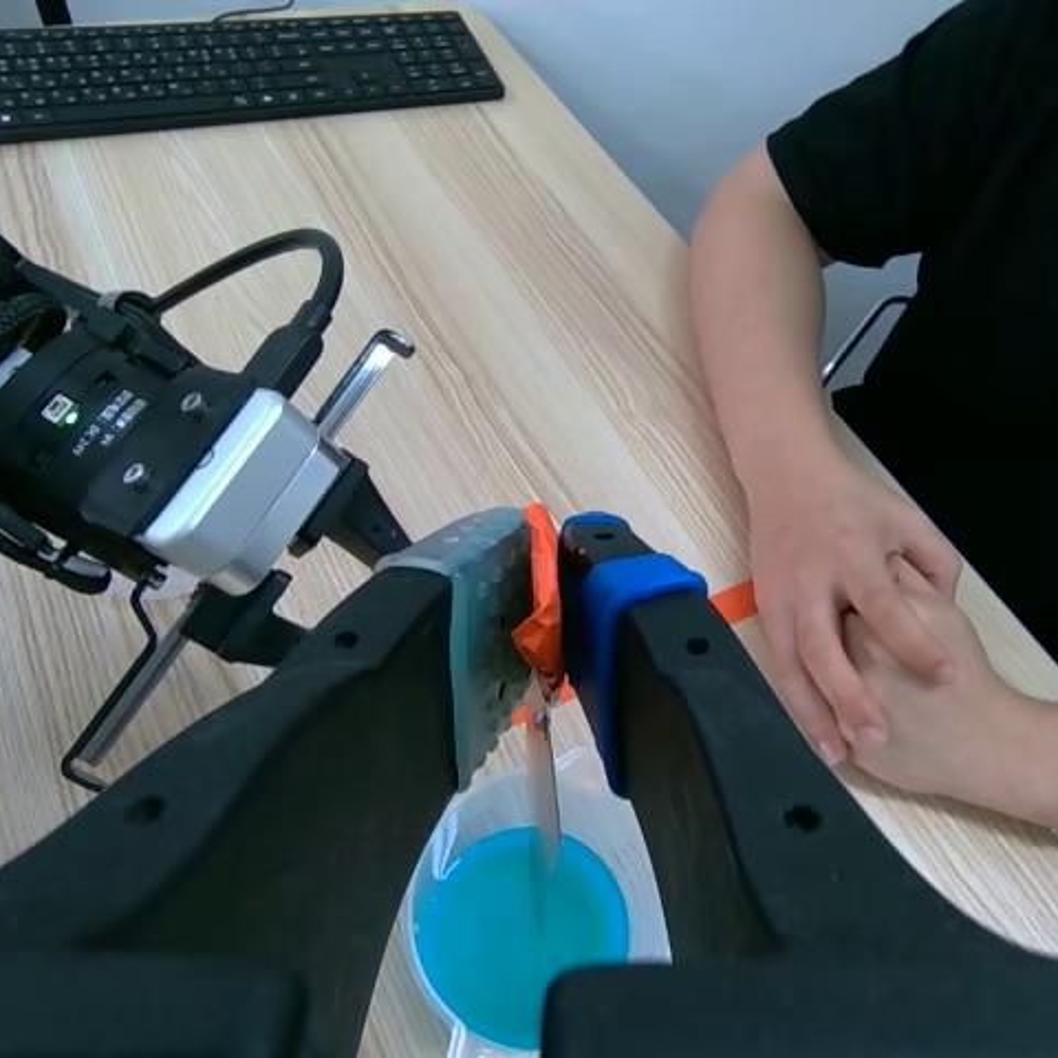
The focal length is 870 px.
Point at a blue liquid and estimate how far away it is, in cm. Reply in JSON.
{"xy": [492, 959], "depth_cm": 33.5}
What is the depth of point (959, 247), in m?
0.539
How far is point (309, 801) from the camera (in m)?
0.075
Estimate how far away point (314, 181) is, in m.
0.615
